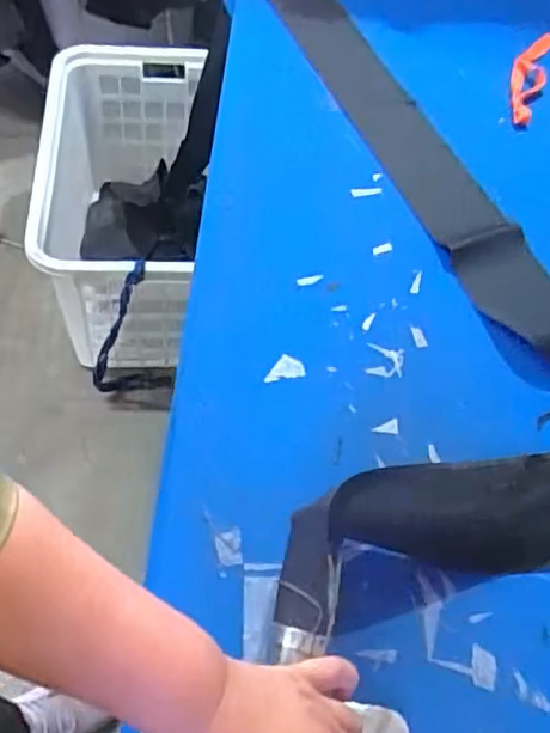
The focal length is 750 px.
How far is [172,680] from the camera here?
14.24 inches

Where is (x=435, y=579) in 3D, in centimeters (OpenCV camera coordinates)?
(11.8, 15.6, 54.5)

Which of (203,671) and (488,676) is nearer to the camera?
(203,671)

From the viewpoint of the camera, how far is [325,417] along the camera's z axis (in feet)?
2.089

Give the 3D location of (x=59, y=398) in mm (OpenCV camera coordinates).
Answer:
(-457, 68, 1565)

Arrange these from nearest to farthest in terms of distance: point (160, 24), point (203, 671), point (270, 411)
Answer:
point (203, 671) → point (270, 411) → point (160, 24)

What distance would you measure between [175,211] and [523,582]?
142.7 cm

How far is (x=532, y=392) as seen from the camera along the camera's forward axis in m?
0.674

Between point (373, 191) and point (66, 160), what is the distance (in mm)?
1161

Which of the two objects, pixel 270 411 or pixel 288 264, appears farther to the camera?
pixel 288 264

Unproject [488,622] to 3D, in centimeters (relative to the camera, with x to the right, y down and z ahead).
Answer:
(15.3, 18.3, 53.4)

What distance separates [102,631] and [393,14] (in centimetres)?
94.5

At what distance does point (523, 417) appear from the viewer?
657 millimetres

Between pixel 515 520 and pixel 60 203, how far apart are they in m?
1.503

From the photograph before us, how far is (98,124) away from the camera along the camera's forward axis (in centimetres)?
179.8

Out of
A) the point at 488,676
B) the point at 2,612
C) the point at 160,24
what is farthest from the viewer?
the point at 160,24

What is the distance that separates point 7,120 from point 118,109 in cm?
43.4

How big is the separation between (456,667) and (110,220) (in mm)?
1525

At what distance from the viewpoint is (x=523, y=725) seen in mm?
500

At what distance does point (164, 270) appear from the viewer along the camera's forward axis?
1306 mm

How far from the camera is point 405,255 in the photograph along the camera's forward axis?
754 mm

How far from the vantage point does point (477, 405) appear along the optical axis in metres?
0.656
